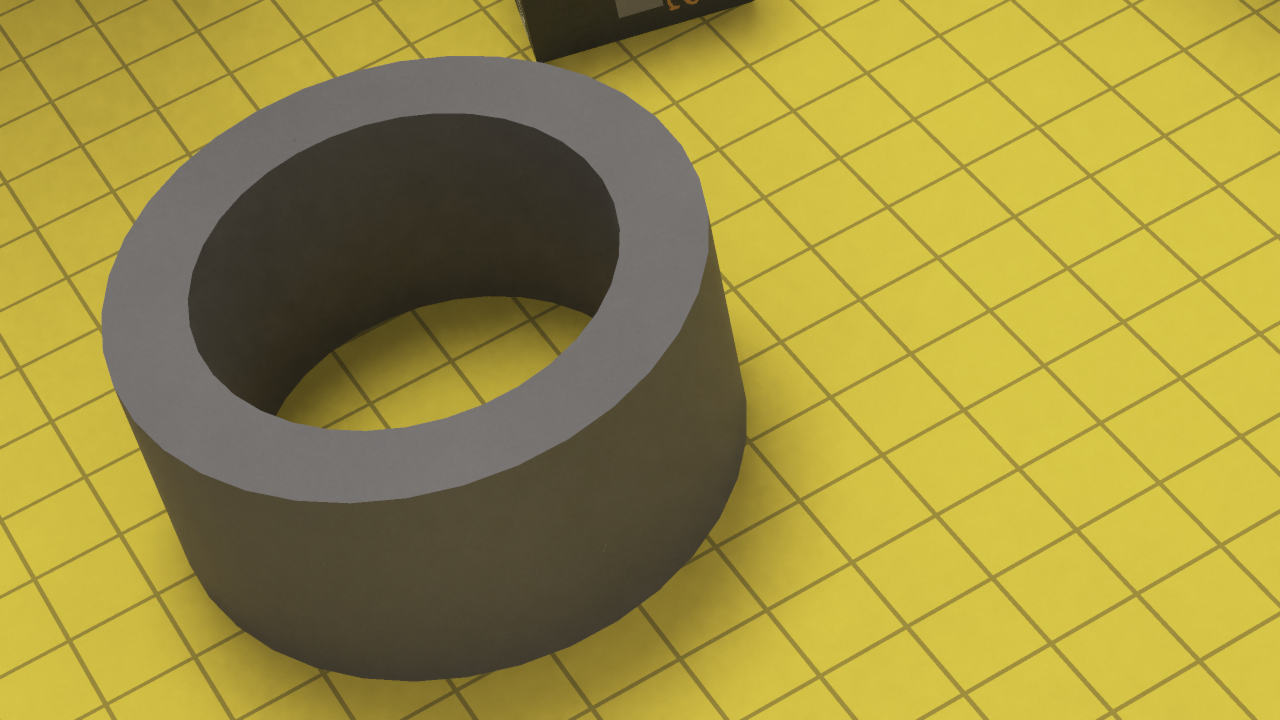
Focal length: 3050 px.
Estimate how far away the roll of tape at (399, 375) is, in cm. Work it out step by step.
Actual size ≈ 10.2 cm
Edges: (135, 436), (725, 302)
Apparent size = √((725 − 135)² + (436 − 302)²) = 605 px
Distance = focal length × actual size ÷ apparent size = 3050 × 10.2 ÷ 605 = 51.4 cm
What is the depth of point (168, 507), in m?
0.531
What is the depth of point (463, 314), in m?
0.582
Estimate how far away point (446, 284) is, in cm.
58.2
